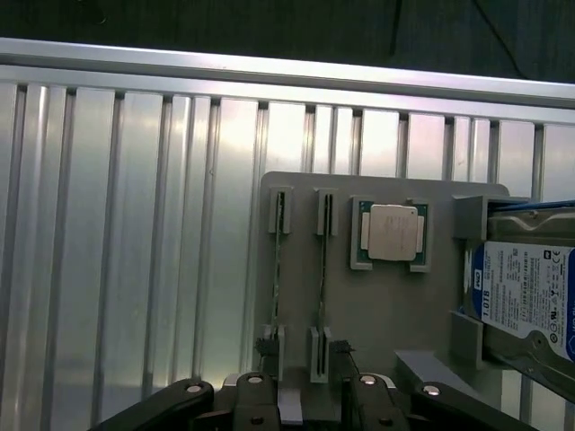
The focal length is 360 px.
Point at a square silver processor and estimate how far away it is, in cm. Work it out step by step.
Position in the image: (392, 222)
Edge pixels: (392, 205), (392, 260)
Apparent span = 260 - 205 = 55 px
Physical span ~ 4.3 cm
Distance = focal length * physical span / apparent span = 360 * 4.3 / 55 = 28.1 cm
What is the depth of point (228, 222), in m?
0.292
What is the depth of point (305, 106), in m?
0.300
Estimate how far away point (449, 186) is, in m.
0.294
